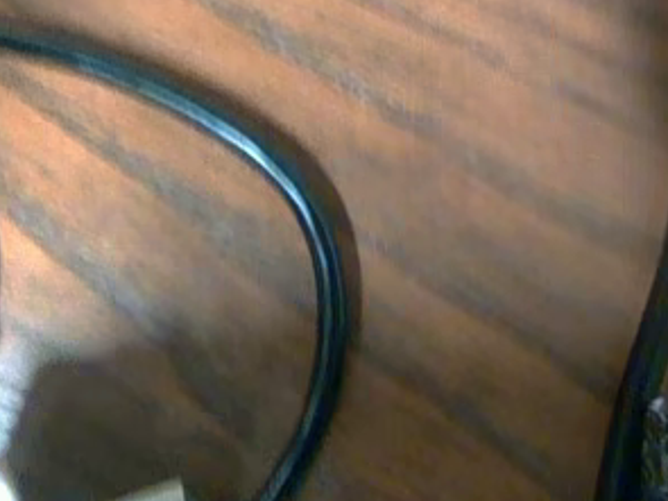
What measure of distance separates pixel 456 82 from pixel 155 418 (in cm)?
6.8

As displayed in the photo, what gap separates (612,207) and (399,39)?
0.040 m

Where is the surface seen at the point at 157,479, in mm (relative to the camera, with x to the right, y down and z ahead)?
(-26, 34, 108)

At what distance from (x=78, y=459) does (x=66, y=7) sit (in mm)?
73

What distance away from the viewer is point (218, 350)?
11.0cm

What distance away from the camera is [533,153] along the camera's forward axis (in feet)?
0.363

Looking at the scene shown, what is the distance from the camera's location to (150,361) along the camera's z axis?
0.361 feet

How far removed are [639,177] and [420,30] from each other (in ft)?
0.126

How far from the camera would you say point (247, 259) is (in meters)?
0.111

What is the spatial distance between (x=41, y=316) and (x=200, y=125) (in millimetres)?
39

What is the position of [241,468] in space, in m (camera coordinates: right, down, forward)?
(-0.014, 0.032, 0.107)

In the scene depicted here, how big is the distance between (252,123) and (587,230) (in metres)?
0.052

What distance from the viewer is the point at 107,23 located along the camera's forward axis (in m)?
0.117

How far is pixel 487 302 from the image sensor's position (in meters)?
0.108

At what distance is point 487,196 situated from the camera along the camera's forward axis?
0.110 m

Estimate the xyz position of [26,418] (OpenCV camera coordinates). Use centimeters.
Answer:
(-4.8, 2.6, 11.0)

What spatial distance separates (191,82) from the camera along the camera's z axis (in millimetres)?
115

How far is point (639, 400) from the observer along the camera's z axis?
105 millimetres
